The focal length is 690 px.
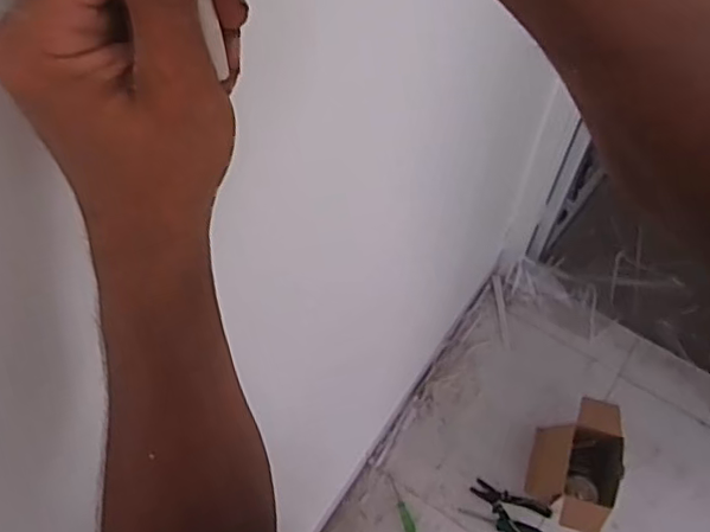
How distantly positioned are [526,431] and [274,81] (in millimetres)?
932

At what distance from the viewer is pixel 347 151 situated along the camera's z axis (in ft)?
4.948

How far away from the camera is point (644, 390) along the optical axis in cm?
162.2

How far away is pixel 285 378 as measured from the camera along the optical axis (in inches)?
59.05

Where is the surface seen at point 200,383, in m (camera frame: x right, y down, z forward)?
(-0.066, 0.051, 0.297)

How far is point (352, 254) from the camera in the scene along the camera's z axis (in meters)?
1.571

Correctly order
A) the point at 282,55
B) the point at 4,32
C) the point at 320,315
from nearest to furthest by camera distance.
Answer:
the point at 4,32 < the point at 282,55 < the point at 320,315

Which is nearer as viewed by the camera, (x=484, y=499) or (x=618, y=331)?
(x=484, y=499)

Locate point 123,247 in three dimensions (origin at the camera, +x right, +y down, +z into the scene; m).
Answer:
(-0.081, -0.007, 0.243)

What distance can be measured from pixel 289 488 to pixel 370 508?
0.176 m

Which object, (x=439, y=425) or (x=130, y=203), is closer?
(x=130, y=203)

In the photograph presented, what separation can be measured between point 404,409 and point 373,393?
7.8 cm

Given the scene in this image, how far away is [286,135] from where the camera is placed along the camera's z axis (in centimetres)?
144.9

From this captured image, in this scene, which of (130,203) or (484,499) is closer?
(130,203)

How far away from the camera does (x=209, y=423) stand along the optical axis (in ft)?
1.008

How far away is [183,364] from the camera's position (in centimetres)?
28.7

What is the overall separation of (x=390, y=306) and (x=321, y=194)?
309 millimetres

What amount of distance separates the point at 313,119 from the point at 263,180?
0.168 metres

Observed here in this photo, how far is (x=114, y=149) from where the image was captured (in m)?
0.219

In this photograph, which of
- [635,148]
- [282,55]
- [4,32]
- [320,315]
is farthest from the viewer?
[320,315]

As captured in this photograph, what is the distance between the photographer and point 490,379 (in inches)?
62.75

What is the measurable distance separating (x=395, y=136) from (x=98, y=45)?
133.9cm

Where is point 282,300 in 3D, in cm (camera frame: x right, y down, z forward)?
(-15.7, 7.4, 149.6)
